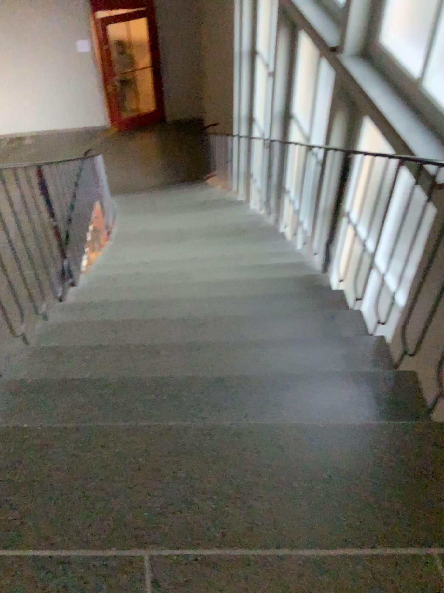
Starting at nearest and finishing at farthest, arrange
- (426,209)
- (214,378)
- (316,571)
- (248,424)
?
(316,571), (248,424), (214,378), (426,209)

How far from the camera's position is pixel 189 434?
1.57 metres

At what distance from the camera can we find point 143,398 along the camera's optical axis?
6.05 feet

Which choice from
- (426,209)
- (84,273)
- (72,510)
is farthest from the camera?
(84,273)

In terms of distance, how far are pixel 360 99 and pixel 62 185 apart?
1.95 m

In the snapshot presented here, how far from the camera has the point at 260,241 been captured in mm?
4426

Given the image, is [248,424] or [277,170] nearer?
[248,424]

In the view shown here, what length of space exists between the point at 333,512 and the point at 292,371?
2.27ft

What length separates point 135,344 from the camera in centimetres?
232

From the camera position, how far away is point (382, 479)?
4.82 feet

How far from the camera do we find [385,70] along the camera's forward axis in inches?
126

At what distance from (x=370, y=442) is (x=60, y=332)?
1543mm

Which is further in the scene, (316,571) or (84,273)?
(84,273)

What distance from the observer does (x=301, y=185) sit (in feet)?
13.6

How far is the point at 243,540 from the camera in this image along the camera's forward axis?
1358 millimetres

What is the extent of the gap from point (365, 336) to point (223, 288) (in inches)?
42.8

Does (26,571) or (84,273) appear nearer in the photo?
(26,571)

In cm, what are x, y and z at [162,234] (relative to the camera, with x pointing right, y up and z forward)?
(-54, 57, 480)

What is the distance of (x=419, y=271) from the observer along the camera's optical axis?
241cm

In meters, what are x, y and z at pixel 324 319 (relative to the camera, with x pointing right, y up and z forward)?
(0.50, -0.12, 2.56)

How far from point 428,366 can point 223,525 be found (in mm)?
1558

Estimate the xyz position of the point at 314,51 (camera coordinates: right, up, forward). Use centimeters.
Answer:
(70, 187, 397)

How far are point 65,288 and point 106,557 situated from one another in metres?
2.12
